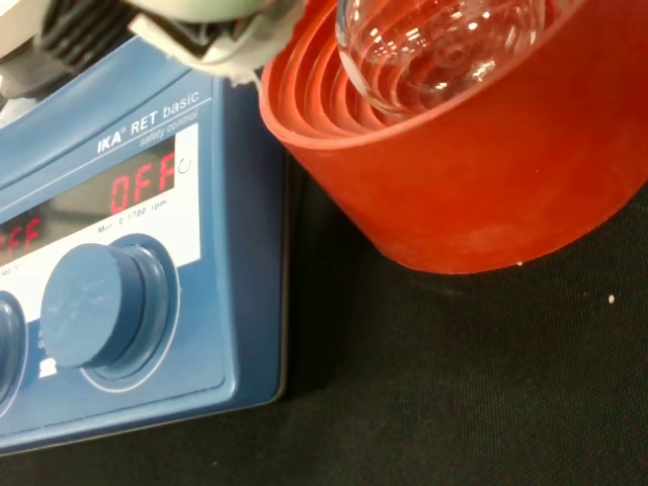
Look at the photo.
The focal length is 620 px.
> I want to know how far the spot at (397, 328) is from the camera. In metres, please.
about 0.152 metres
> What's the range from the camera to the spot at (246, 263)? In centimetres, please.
about 15.0 centimetres
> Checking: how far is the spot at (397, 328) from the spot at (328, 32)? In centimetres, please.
about 8.7 centimetres
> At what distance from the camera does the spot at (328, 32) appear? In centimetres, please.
about 17.7 centimetres
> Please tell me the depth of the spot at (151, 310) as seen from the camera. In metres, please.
about 0.150 metres
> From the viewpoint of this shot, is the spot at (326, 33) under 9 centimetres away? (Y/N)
N
